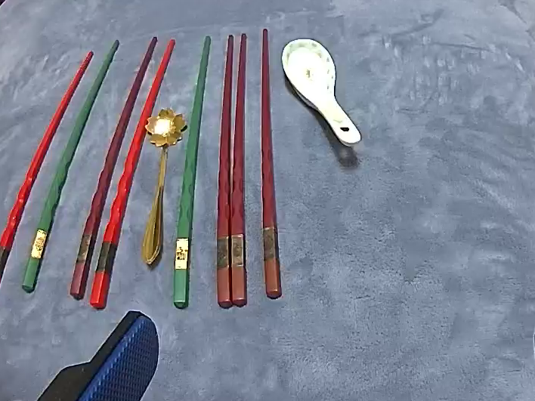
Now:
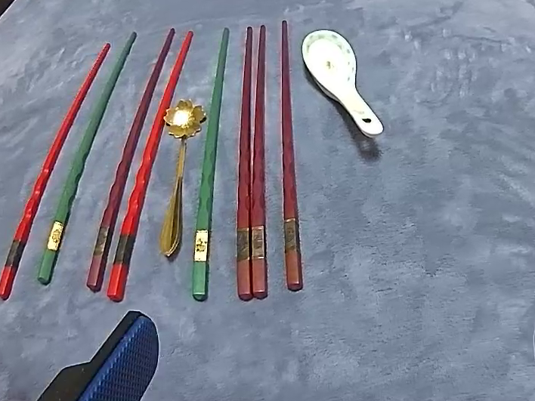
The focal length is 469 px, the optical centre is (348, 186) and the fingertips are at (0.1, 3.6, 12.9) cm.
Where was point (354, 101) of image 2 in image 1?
[332, 110]
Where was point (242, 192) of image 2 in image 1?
[222, 201]
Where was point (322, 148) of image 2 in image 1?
[301, 156]
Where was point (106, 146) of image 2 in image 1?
[89, 154]
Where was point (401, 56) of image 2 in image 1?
[381, 63]
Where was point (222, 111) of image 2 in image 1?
[203, 120]
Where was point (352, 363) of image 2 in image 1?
[331, 370]
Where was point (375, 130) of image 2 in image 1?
[353, 138]
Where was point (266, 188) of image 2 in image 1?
[245, 197]
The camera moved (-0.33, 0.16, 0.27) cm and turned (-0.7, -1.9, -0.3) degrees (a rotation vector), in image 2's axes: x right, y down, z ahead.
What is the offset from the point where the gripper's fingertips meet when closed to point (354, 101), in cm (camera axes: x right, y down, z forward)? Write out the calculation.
Match in image 1: (332, 110)
Lens distortion: small
Without the rotation = (332, 110) rotated by (0.7, 1.9, 0.3) degrees = (348, 104)
Disparity in x = 348 - 354 = -6 px, too small to triangulate
Depth by eye ≈ 29.3 cm
Right of the camera = (x - centre x) × depth / focal length = (354 - 348) × 29.3 / 469 = 0.4 cm
Down from the camera = (y - centre y) × depth / focal length = (101 - 186) × 29.3 / 469 = -5.3 cm
From the fingertips = (right, down, depth) - fingertips = (0.4, -5.3, 29.3) - (0.1, 3.6, 12.9) = (0.3, -8.9, 16.4) cm
Between the fingers? no
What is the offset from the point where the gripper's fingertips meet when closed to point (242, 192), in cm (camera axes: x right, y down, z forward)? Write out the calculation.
Match in image 1: (222, 201)
Lens distortion: small
Without the rotation = (222, 201) rotated by (0.7, 1.9, 0.3) degrees = (239, 195)
Disparity in x = 239 - 242 = -3 px, too small to triangulate
Depth by eye ≈ 26.6 cm
Right of the camera = (x - centre x) × depth / focal length = (242 - 348) × 26.6 / 469 = -6.0 cm
Down from the camera = (y - centre y) × depth / focal length = (192 - 186) × 26.6 / 469 = 0.3 cm
From the fingertips = (right, down, depth) - fingertips = (-6.0, 0.3, 26.6) - (0.1, 3.6, 12.9) = (-6.1, -3.3, 13.7) cm
Between the fingers? no
